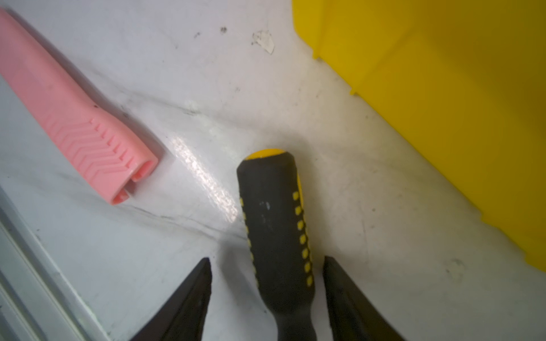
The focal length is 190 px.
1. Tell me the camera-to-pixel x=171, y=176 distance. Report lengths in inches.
4.1 inches
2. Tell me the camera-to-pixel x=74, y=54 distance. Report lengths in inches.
4.3 inches
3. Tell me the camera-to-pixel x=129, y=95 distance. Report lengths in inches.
4.2 inches
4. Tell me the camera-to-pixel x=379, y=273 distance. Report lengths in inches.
3.6 inches
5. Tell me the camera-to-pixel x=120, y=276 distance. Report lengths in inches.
4.3 inches
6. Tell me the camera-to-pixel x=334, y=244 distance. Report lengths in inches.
3.7 inches
